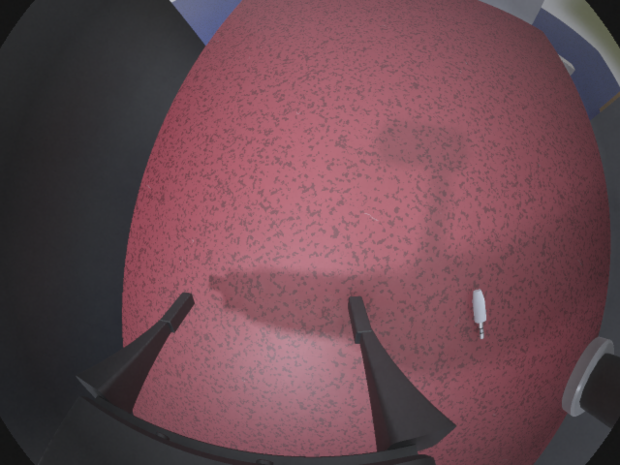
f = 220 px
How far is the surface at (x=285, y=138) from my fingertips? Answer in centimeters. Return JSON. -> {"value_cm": 11.9}
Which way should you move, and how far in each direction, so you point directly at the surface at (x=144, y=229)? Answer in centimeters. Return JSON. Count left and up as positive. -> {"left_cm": 13.7, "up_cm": 2.9}
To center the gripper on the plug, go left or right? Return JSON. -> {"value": "right"}
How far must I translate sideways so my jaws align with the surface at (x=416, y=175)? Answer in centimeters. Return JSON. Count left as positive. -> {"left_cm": -9.9}
